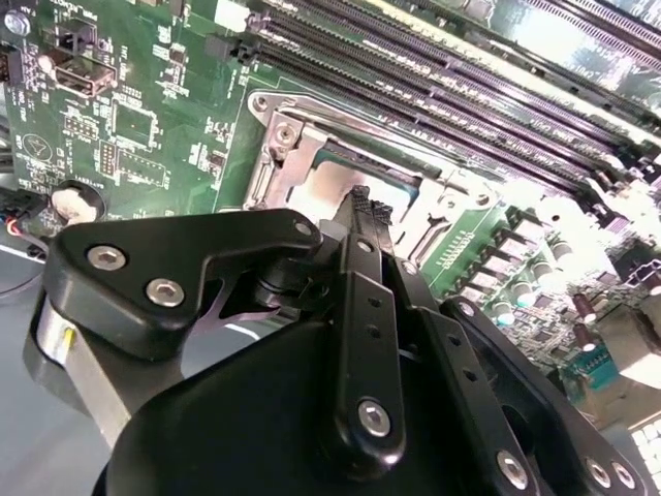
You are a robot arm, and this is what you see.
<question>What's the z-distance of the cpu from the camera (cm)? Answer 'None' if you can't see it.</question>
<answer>16.5 cm.</answer>
